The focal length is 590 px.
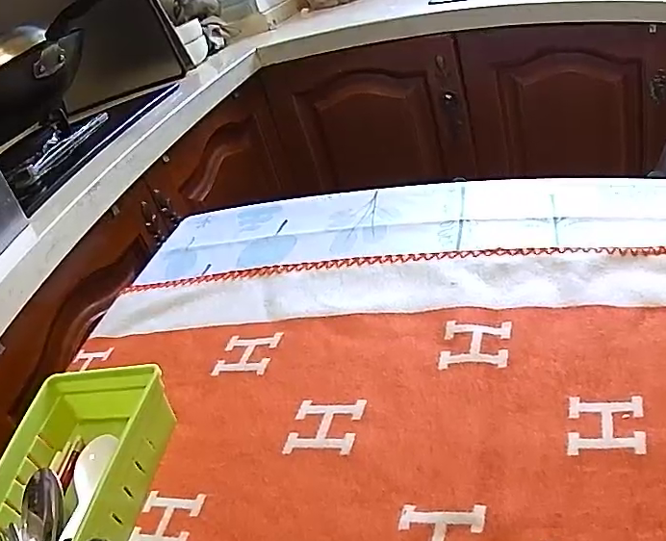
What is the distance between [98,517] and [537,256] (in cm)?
36.8

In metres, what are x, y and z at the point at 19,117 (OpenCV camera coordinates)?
(-0.456, -0.245, 0.758)

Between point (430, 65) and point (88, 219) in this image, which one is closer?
point (88, 219)

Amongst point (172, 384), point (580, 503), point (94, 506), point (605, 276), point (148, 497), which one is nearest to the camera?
point (580, 503)

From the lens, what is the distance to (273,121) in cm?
111.1

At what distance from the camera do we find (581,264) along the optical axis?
42.6cm

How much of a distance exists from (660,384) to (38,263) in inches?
21.99

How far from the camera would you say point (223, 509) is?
1.094ft

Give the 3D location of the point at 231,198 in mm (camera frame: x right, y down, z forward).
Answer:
(-166, -121, 957)

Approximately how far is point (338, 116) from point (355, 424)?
81.1cm

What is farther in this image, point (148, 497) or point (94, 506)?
point (148, 497)

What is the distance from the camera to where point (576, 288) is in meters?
0.407

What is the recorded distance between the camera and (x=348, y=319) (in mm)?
449

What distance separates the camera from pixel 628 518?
0.826ft

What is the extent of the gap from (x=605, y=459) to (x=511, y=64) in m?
0.806

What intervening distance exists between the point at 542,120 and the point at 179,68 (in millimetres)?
638

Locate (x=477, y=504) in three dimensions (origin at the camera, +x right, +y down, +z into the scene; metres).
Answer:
(0.076, 0.123, 0.287)

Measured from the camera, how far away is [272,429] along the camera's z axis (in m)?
0.376

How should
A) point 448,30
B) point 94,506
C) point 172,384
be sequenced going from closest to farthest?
point 94,506
point 172,384
point 448,30

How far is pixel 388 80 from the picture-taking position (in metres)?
1.007

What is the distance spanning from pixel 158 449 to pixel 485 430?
0.726 ft

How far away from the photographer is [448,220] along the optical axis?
0.536 meters

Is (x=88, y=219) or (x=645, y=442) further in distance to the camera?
(x=88, y=219)
